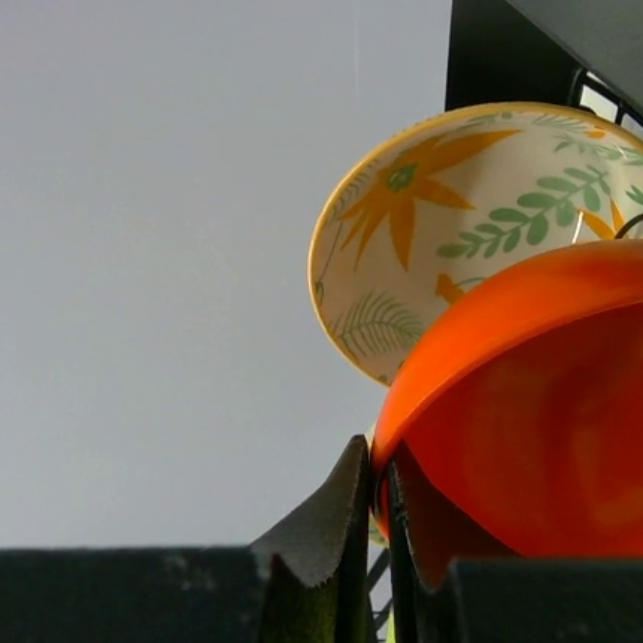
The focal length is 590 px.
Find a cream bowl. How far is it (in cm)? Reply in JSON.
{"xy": [494, 193], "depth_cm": 20.3}
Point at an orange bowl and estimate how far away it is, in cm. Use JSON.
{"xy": [613, 403], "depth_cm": 16.8}
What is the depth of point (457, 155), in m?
0.192
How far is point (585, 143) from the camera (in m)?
0.163
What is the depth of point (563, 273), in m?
0.109
